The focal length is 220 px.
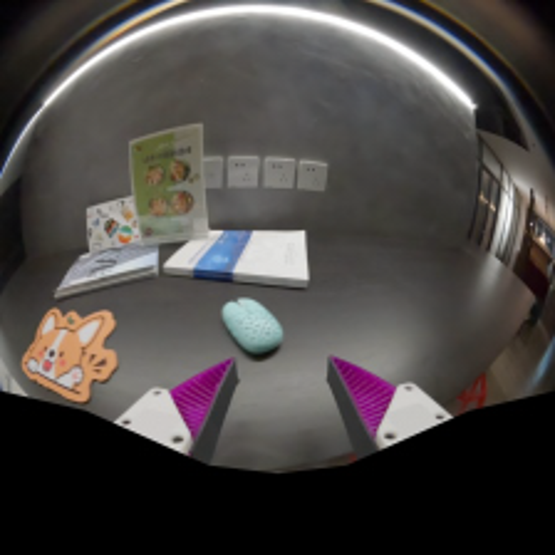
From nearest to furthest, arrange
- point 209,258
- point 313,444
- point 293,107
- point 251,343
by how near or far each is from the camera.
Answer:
point 313,444 → point 251,343 → point 209,258 → point 293,107

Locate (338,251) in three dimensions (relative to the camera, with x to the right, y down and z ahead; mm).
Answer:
(166, -70, 580)

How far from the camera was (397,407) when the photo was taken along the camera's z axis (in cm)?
7.5

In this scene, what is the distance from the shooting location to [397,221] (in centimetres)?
72.0

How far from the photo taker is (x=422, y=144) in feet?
1.865

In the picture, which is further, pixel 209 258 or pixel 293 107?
pixel 293 107

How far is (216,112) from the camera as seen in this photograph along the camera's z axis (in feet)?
1.481

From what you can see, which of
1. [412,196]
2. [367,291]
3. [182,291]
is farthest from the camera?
[412,196]

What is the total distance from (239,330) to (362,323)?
0.197m

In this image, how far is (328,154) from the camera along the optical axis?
566 mm

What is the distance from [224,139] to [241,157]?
0.074 meters

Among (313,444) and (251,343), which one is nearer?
(313,444)

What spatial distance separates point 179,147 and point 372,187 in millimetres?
603

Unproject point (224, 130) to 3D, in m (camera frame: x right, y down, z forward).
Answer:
(-0.148, -0.405, 0.484)

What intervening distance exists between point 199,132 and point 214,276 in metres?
0.353

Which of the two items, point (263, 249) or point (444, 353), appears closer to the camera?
point (444, 353)

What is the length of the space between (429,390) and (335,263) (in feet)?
1.194

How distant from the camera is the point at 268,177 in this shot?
57.4cm

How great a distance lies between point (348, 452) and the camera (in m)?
0.151

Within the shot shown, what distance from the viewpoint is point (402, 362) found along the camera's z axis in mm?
253

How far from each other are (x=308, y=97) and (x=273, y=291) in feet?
1.848

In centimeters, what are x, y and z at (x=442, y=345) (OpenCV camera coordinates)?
(28.1, 11.7, 27.4)

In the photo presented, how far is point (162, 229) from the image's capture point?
0.521 metres
